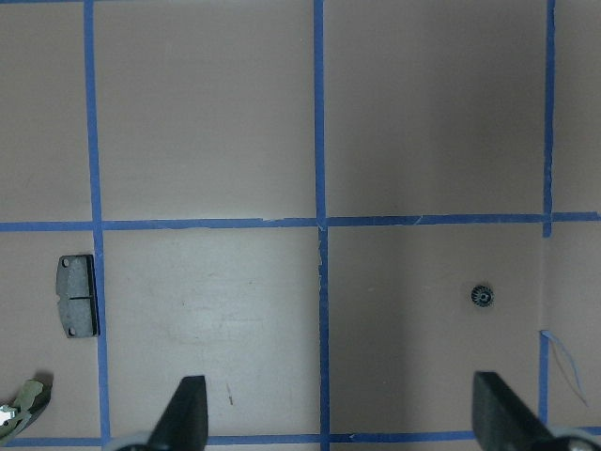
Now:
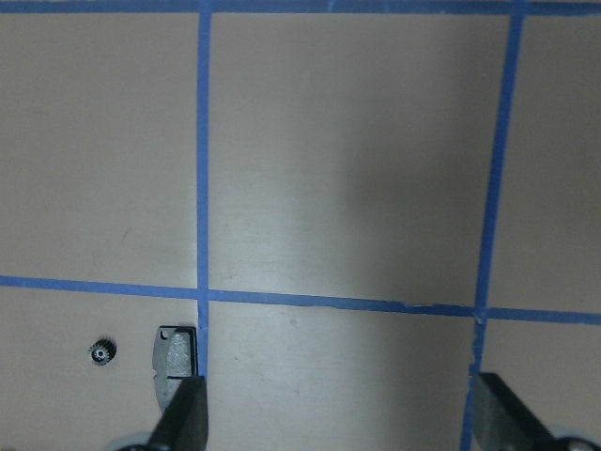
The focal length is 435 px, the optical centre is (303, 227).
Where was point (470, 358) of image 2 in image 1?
[318, 260]
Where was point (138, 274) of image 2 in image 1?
[41, 213]
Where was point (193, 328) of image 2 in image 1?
[91, 255]
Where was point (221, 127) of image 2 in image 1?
[106, 86]
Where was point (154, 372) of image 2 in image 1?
[57, 297]
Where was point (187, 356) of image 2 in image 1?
[85, 278]
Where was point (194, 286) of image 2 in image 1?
[90, 218]
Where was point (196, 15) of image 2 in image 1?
[81, 4]
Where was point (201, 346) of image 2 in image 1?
[98, 271]
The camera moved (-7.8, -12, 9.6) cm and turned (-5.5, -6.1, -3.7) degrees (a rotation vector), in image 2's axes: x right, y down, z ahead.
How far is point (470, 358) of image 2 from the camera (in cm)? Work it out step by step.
Same point in image 1: (318, 260)
Lens distortion: small
Corrected for the turn = (318, 260) rotated by (5.5, 6.1, 3.7) degrees = (364, 221)
Parallax in y = 221 − 358 = -137 px
Pixels from centre = 221 − 227 = -6 px
Depth = (focal length × move down − pixels from centre × move ahead) ÷ parallax = (435 × (-12) − (-6) × 9.6) ÷ (-137) = (-5220 − (-57.6)) ÷ (-137) = -5162.4 ÷ (-137) = 37.7 cm
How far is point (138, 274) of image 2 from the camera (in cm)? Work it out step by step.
Same point in image 1: (41, 213)
Lens distortion: small
Corrected for the turn = (41, 213) rotated by (5.5, 6.1, 3.7) degrees = (101, 158)
Parallax in y = 158 − 274 = -116 px
Pixels from centre = 158 − 227 = -69 px
Depth = (focal length × move down − pixels from centre × move ahead) ÷ parallax = (435 × (-12) − (-69) × 9.6) ÷ (-116) = (-5220 − (-662.4)) ÷ (-116) = -4557.6 ÷ (-116) = 39.3 cm
